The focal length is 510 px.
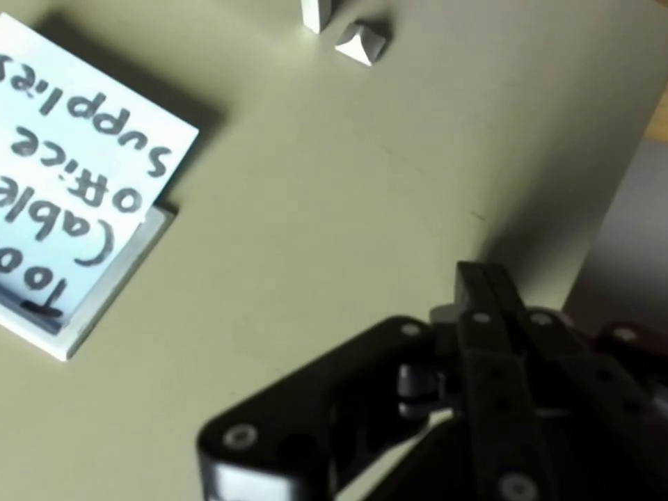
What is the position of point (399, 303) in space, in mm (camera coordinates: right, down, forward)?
(25, 20, 188)

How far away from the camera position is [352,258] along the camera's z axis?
19.3 cm

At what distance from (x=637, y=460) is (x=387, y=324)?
0.206 feet

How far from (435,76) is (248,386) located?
0.145 meters

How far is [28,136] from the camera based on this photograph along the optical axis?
19.6cm

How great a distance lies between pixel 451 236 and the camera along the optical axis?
0.641 feet

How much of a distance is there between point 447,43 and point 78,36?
0.149m

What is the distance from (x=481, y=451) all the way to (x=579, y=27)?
215 millimetres

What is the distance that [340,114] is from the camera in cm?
20.8

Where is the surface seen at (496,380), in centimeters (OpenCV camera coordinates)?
(3.1, 2.5, 9.5)

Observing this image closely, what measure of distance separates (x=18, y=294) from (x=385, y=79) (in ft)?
0.517

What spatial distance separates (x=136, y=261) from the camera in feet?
0.620

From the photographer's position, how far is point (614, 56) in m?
0.218

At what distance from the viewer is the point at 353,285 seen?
0.624ft

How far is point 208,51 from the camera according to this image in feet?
0.697

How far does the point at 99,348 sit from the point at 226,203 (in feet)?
0.219

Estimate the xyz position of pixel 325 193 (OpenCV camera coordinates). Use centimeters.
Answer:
(-0.3, -2.2, 19.9)

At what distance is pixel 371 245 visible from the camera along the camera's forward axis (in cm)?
19.4
